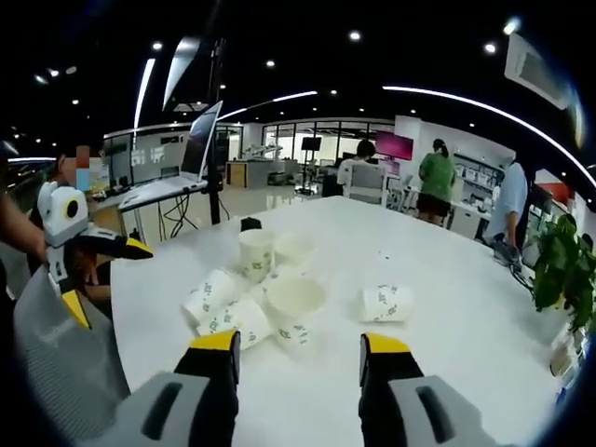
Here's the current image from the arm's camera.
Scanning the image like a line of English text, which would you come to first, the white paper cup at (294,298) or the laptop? the laptop
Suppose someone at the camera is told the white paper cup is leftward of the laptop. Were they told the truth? no
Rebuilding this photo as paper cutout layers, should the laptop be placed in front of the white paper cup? no
